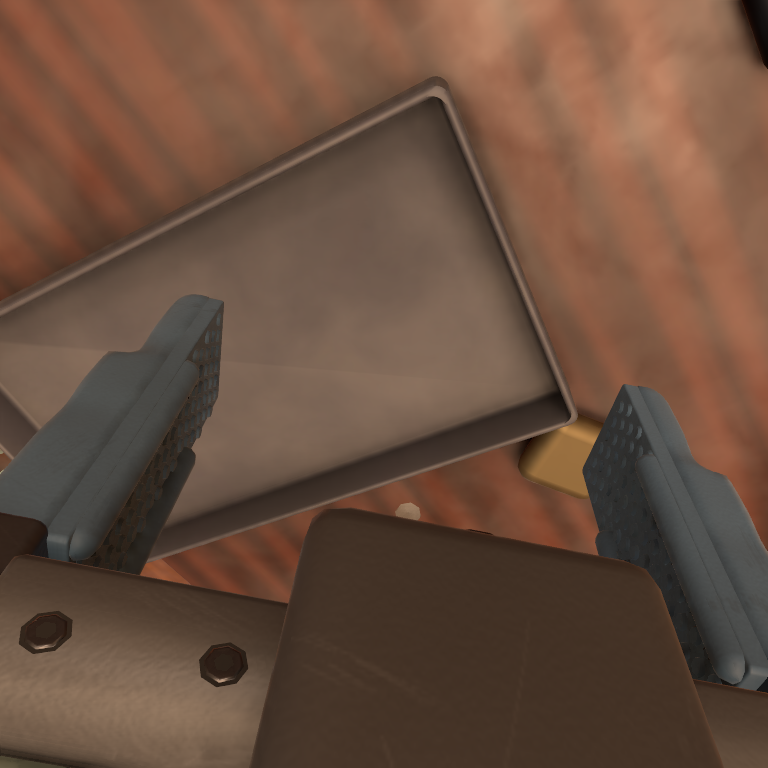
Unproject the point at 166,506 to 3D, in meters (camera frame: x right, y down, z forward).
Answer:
(-0.042, 0.024, 0.124)

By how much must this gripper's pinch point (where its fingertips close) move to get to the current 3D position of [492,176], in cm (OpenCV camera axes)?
(3.2, -7.7, 7.7)

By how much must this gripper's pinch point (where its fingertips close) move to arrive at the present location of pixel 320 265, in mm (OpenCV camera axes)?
(-32, -48, 97)

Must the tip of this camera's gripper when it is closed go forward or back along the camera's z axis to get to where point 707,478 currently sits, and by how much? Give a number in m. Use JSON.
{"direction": "back", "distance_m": 0.033}

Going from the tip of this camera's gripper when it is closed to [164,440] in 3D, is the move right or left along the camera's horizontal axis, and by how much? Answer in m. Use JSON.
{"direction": "left", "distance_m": 0.048}

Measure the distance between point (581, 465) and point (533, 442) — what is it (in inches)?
0.90

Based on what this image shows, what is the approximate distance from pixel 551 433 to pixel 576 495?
0.04m

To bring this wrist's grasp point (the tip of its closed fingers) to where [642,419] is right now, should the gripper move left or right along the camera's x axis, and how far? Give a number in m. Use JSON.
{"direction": "right", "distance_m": 0.049}

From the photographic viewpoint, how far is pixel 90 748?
5.6 cm

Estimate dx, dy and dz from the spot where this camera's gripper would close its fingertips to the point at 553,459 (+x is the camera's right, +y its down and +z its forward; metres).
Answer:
(0.067, 0.032, 0.126)

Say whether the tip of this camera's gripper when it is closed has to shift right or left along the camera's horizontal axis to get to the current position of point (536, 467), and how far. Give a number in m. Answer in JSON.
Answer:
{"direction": "right", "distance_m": 0.061}

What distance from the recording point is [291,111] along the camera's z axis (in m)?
0.23

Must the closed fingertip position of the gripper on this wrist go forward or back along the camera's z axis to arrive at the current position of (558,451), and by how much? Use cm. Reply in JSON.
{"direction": "forward", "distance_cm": 12.3}

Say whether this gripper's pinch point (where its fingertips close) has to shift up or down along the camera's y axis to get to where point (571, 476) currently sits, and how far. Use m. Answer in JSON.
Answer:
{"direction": "down", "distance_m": 0.040}

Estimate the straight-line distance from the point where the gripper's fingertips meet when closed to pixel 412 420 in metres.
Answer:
0.14

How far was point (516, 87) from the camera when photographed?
8.62 inches

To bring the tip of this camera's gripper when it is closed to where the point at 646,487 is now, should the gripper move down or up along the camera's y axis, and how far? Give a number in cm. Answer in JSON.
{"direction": "down", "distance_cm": 1.9}

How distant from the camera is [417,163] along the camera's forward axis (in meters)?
0.23

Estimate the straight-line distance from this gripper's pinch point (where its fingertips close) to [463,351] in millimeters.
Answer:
118

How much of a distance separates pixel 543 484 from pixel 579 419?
36 millimetres
